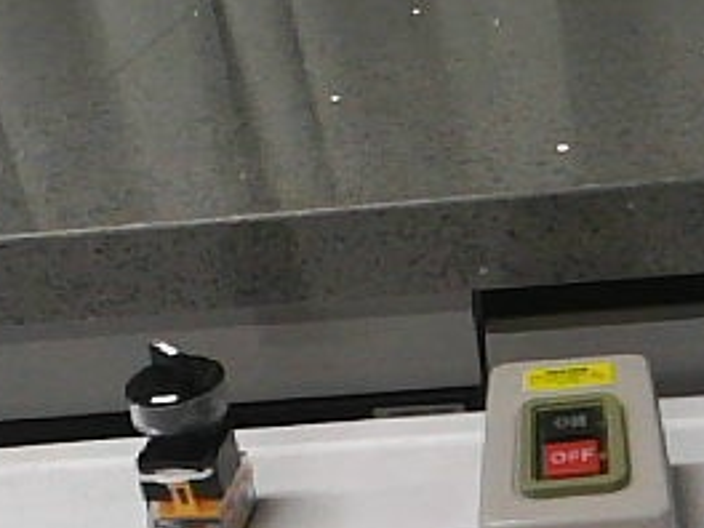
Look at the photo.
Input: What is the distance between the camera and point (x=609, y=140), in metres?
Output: 0.537 m from the camera.
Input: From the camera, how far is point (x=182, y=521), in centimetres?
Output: It's about 46.2 cm away.
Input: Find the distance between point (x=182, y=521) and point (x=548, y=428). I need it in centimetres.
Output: Close to 13.6 cm.
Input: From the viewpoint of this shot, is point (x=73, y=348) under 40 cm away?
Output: no
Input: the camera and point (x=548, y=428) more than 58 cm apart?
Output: no
